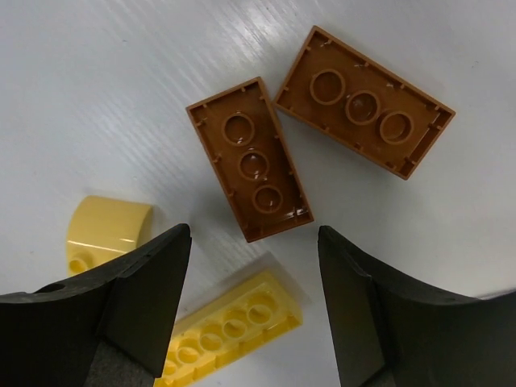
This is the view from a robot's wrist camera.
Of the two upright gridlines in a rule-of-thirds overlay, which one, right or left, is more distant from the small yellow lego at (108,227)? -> right
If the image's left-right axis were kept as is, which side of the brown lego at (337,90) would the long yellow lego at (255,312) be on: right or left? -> left
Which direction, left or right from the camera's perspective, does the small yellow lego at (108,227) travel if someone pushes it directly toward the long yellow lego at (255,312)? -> right
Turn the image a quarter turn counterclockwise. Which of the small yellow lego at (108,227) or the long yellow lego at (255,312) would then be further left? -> the small yellow lego
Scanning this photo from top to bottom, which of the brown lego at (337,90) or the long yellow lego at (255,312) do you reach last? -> the long yellow lego
